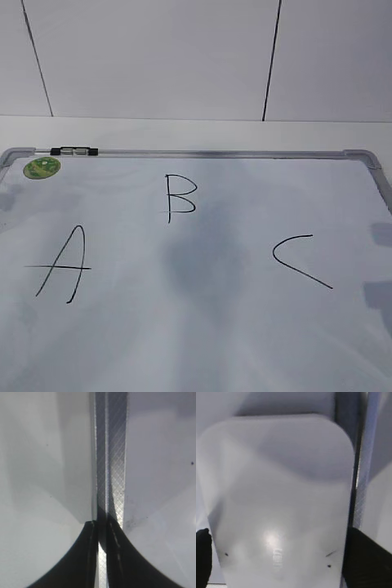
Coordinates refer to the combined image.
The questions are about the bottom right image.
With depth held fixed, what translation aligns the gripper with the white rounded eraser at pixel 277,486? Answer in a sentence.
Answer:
In the wrist camera view, aligning the jaws with the white rounded eraser at pixel 277,486 takes a move of 0.1 centimeters to the right and 3.6 centimeters up.
